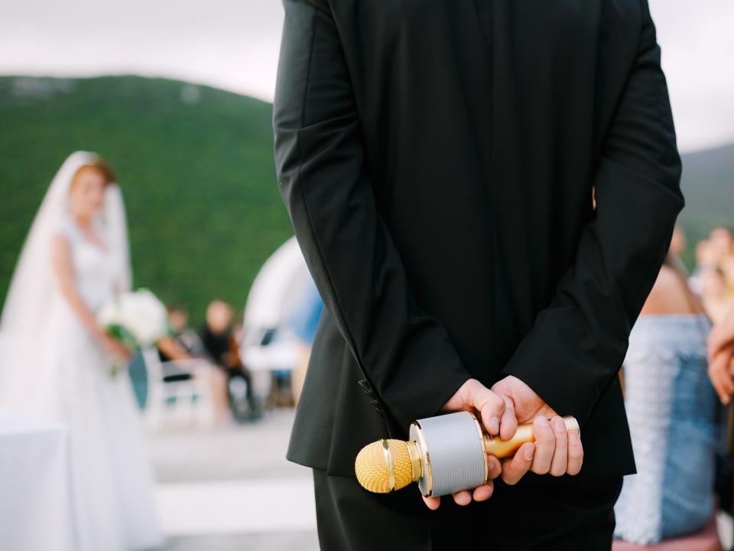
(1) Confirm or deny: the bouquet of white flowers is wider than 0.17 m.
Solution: Yes.
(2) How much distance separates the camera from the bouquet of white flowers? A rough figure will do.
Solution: 4.4 m.
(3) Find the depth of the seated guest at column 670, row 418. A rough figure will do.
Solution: 3.0 m.
